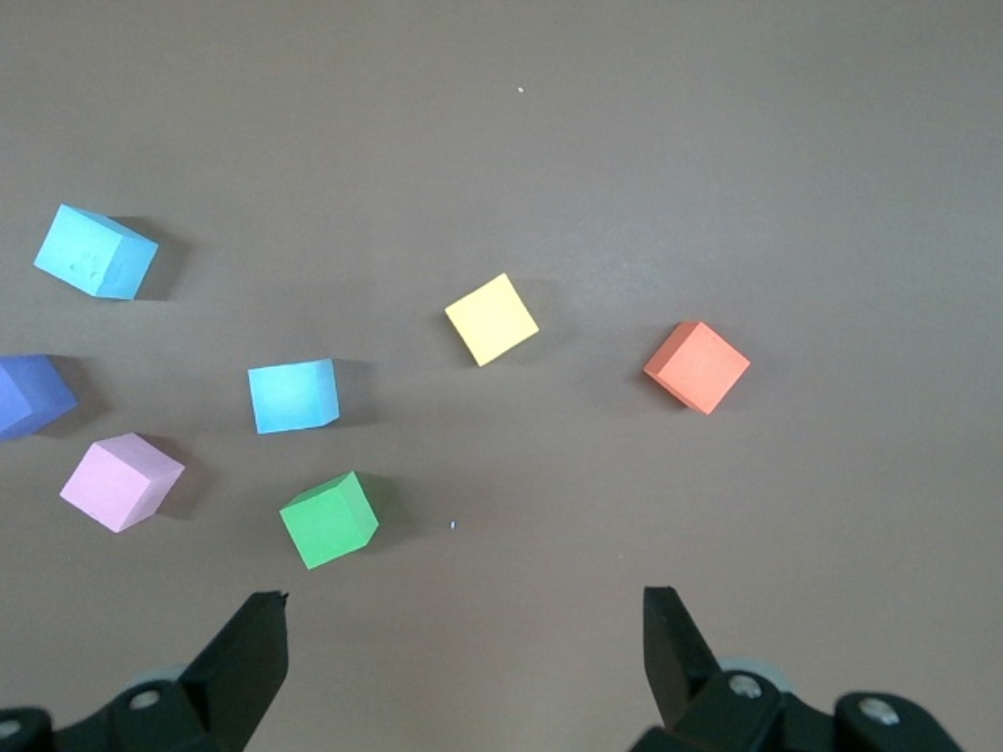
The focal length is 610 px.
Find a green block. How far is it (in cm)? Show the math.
Position in the image: (331, 519)
Edge pixels: (293, 540), (370, 501)
Apparent size = √((370 − 293)² + (540 − 501)²) = 86 px
Real size ≈ 7.8 cm
Distance from the camera = focal length × real size ÷ apparent size = 610 × 7.8 ÷ 86 = 55.3 cm
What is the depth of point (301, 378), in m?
0.539
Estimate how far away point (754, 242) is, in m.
0.587
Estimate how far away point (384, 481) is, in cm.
60.9
